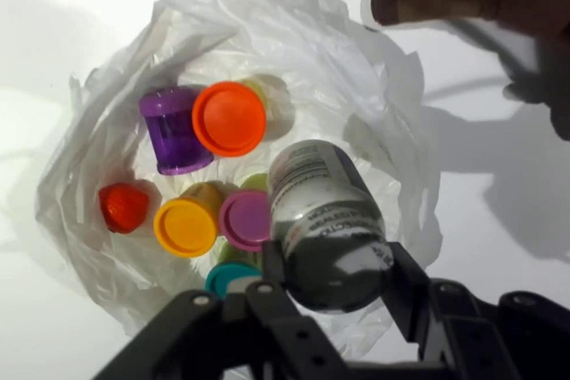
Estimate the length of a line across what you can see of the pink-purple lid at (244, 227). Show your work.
Actual size ≈ 4.9 cm
Edge pixels: (244, 189), (244, 250)
Size in the image = 250 - 189 = 61 px
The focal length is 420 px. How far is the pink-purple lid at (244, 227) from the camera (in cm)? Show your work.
Distance from the camera = focal length * actual size / size in the image = 420 * 4.9 / 61 = 33.7 cm
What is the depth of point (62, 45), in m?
0.34
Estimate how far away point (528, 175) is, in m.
0.33
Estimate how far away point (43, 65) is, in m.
0.35
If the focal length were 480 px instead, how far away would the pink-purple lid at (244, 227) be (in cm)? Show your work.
Distance from the camera = focal length * actual size / size in the image = 480 * 4.9 / 61 = 38.6 cm
